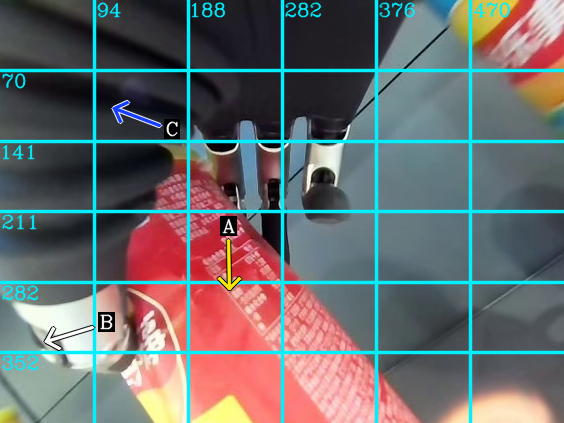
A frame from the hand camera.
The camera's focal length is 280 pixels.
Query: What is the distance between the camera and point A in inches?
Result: approx. 3.2 inches
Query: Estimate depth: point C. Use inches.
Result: approx. 1.9 inches
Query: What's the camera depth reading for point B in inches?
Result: approx. 2.5 inches
